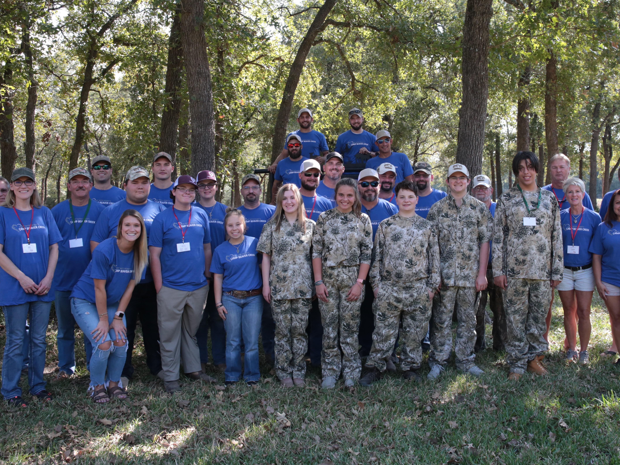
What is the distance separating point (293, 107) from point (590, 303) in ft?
60.1

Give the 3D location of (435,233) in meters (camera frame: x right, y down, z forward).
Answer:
(1.44, 0.01, 5.30)

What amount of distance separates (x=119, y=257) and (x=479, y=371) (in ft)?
13.9

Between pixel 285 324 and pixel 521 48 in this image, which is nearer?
pixel 285 324

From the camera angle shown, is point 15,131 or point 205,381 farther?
point 15,131

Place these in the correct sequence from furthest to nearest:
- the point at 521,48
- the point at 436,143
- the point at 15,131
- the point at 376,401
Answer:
the point at 436,143 → the point at 15,131 → the point at 521,48 → the point at 376,401

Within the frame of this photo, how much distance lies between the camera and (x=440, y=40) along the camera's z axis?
1022 centimetres

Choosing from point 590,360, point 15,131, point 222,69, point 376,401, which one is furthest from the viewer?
point 15,131

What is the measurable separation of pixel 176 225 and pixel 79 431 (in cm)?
222

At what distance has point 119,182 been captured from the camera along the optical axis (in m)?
42.8

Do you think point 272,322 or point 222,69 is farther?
point 222,69

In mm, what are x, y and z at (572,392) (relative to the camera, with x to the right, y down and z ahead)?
(2765, 1687, 4809)

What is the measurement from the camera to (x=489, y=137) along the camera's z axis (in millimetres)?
31475

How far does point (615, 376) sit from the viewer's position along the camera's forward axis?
5.22 m

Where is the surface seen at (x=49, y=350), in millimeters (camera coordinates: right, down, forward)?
(-3974, 1799, 7334)

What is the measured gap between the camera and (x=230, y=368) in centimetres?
553

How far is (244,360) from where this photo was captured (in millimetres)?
5472

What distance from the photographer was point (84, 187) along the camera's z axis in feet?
19.0

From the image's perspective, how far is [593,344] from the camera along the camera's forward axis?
6671mm

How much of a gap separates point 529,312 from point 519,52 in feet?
21.6

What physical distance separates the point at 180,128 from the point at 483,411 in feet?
32.8

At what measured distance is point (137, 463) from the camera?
3.87 metres

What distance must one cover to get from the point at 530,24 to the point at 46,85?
12.0m
